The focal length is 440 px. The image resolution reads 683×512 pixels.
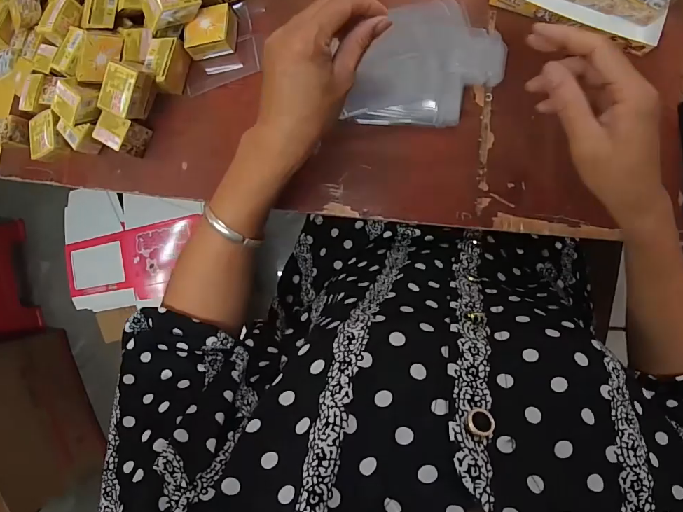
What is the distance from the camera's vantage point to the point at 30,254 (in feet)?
3.53

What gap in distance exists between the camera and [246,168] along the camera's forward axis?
32.3 centimetres

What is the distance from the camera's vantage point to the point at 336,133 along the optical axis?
0.42 metres

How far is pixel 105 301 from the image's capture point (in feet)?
3.00

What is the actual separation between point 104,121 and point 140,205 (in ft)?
1.79

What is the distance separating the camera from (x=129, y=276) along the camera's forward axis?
91.1 cm

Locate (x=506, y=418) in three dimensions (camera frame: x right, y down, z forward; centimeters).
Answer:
(8.8, 9.4, 22.0)

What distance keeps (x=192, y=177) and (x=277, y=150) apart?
0.17m

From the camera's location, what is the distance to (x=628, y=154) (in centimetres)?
22.0

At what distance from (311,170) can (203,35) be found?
0.19 meters

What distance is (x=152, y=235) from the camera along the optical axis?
2.902 ft

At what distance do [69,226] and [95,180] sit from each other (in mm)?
611

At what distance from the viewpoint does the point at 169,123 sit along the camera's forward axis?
43.9 cm

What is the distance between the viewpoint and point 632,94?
0.671ft

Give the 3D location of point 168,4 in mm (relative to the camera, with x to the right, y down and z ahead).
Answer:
(-186, -239, 356)

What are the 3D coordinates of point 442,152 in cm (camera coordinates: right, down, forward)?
(10.1, -10.4, 42.0)
